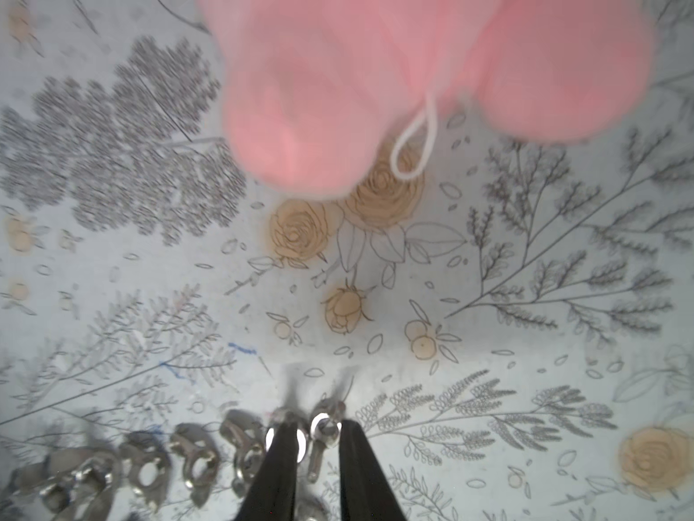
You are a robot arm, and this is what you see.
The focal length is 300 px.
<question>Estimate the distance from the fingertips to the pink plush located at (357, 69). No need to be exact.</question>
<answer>roughly 9 cm</answer>
